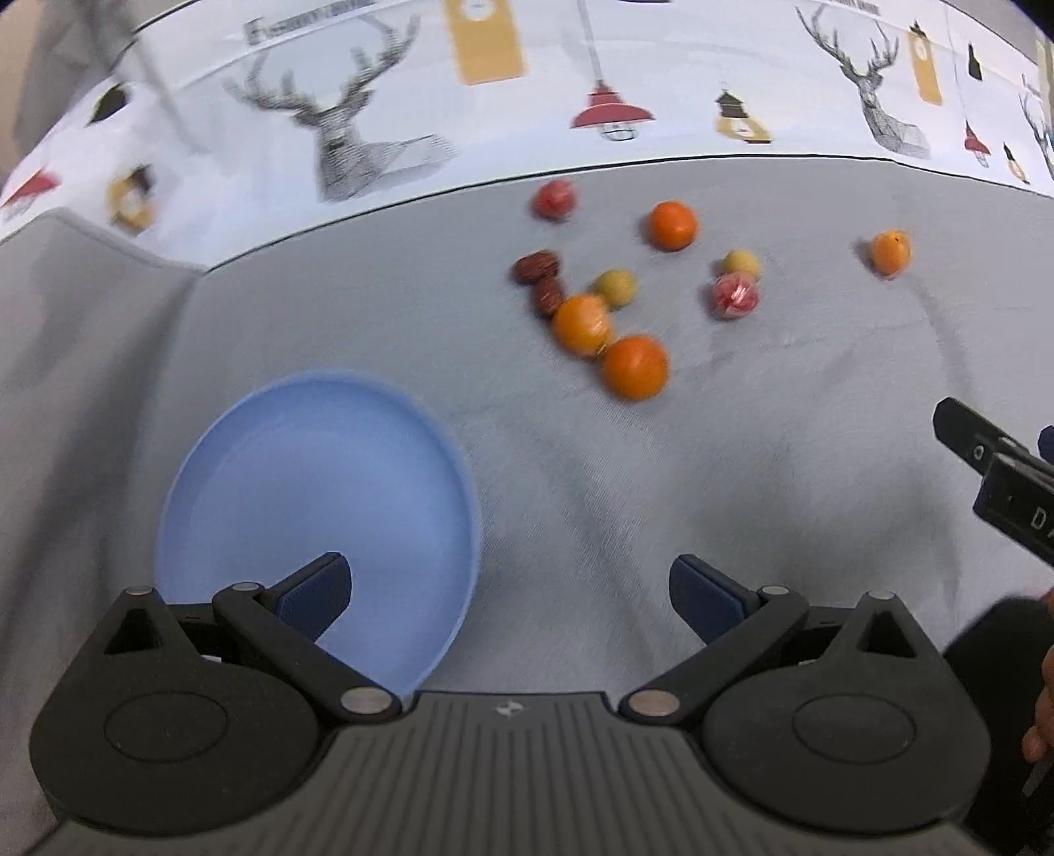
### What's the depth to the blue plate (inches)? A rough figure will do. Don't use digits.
Eleven inches

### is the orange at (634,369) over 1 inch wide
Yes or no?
Yes

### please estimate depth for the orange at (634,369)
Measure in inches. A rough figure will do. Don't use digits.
Ten inches

